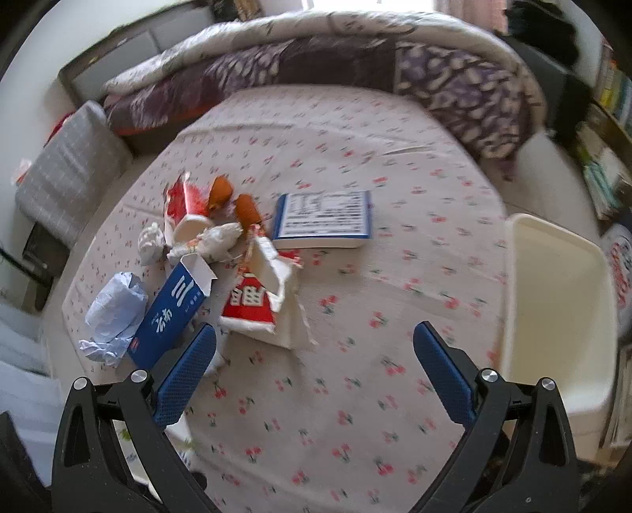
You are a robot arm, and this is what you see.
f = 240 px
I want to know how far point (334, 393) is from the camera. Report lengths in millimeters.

Roughly 168 mm

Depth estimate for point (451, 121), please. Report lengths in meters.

Roughly 0.366 m

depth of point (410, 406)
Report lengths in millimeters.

Roughly 151 mm

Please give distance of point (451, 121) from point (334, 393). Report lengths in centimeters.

Roughly 49.0 cm

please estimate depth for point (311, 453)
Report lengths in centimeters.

Roughly 14.5 cm

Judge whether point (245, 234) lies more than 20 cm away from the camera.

Yes

